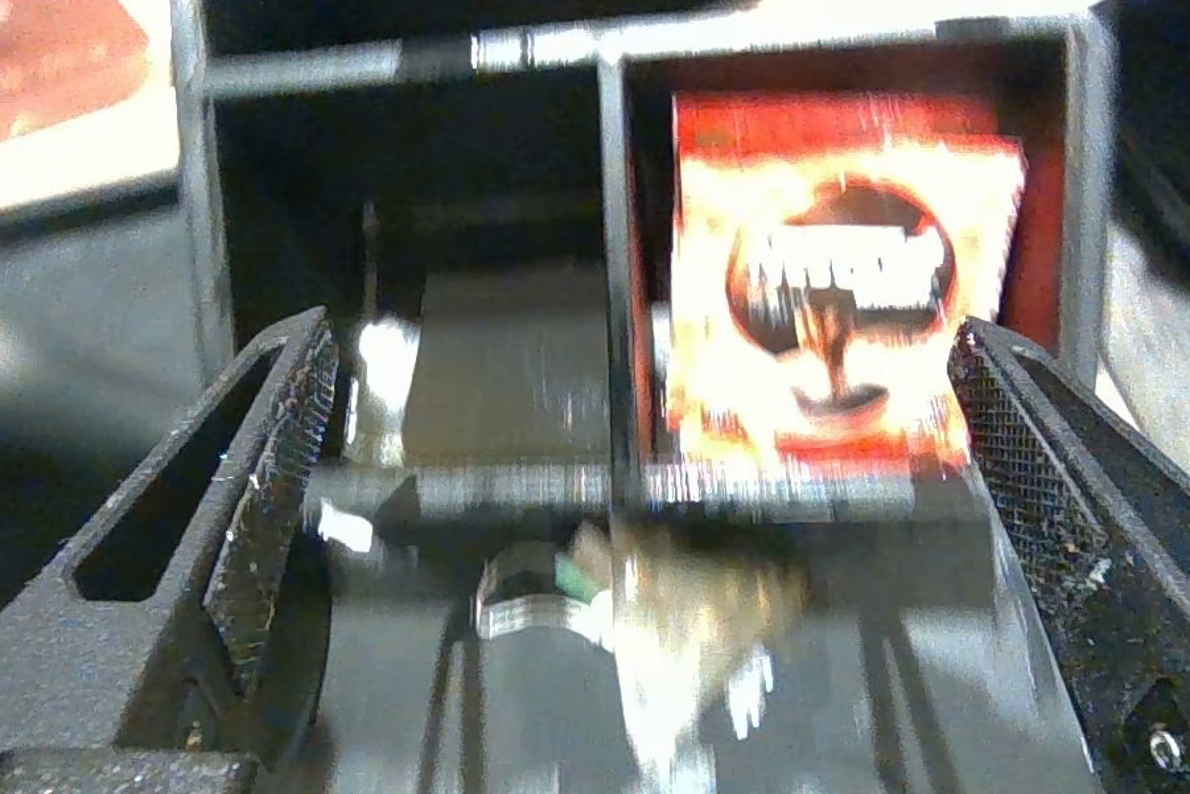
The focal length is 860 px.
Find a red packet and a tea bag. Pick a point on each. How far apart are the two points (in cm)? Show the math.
Red packet: pixel (843, 283), depth ≈ 17.4 cm
Tea bag: pixel (698, 617), depth ≈ 20.0 cm
Difference in the image plane ≈ 7.9 cm
Depth difference = 20.0 − 17.4 = 2.6 cm
Total distance = √(difference in the image plane² + depth difference²) = √(7.9² + 2.6²) = 8.3 cm
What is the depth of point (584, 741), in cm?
20.2
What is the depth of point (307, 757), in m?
0.207
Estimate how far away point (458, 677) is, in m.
0.209
